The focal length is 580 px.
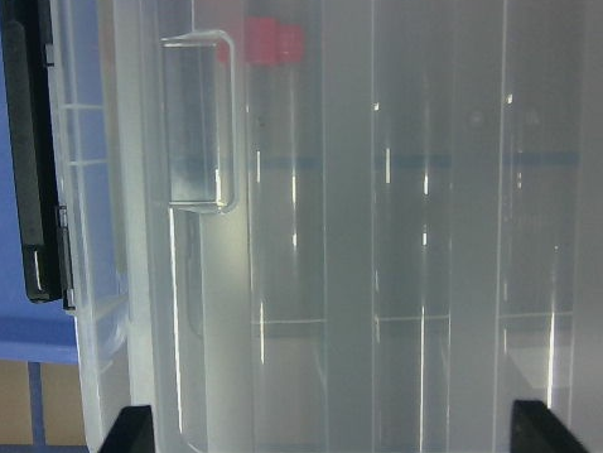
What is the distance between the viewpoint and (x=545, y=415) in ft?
0.450

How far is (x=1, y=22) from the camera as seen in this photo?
0.936 ft

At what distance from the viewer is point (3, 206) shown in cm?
44.8

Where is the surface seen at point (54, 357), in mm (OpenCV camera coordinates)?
(-192, 102, 454)

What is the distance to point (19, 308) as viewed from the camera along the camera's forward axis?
0.463 m

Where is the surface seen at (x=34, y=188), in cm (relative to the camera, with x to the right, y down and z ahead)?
(-13.8, -2.0, 29.9)

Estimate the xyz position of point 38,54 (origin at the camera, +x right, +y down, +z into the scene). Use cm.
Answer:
(-13.4, -8.7, 29.0)

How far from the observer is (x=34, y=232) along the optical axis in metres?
0.304

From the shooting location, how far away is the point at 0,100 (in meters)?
0.435

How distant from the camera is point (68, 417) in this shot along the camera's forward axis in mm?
484

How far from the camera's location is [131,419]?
13.6 cm

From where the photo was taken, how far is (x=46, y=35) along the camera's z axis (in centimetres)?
27.7
